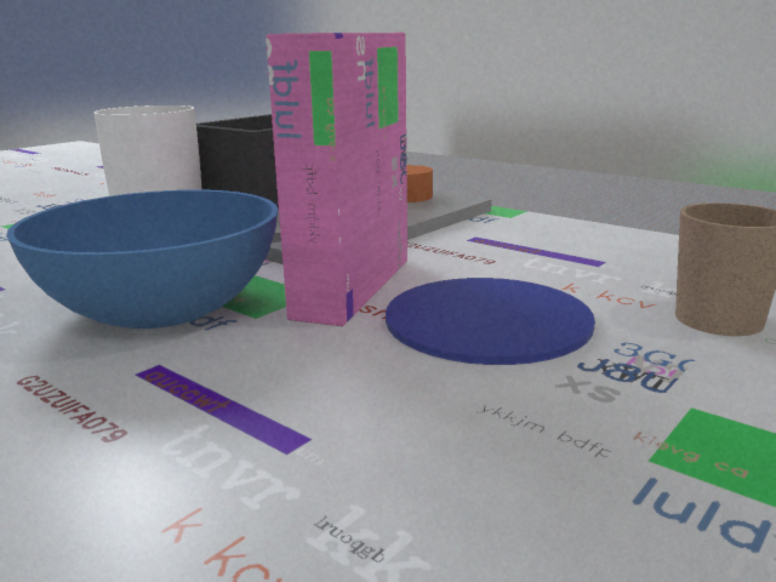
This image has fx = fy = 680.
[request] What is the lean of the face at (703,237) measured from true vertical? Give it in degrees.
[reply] 4
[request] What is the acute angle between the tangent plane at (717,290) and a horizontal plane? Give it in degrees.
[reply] 85
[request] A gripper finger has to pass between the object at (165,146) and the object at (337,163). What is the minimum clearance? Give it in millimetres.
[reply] 158
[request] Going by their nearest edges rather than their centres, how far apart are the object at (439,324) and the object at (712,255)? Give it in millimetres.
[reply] 41
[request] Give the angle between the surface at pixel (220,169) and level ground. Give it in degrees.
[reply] 90
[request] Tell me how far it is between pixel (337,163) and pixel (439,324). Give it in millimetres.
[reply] 88
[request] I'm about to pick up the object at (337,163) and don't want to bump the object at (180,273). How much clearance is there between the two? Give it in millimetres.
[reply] 8
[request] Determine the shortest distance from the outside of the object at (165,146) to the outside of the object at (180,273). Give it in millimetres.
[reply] 97
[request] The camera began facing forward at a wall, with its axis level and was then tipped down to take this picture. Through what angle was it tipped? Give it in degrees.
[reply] 20
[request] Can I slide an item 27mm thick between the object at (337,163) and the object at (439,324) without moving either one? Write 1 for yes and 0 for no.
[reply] 0
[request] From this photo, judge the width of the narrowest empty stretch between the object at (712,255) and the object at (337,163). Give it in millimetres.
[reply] 148
